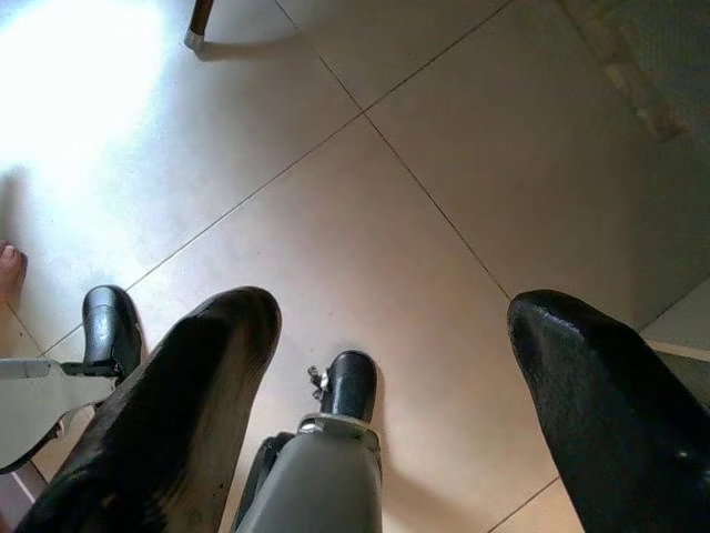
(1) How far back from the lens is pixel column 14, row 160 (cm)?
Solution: 65.9 centimeters
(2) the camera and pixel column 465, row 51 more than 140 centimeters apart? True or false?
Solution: False
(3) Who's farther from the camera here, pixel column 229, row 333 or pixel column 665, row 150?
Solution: Pixel column 665, row 150
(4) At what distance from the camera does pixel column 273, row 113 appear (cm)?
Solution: 65.3 centimeters
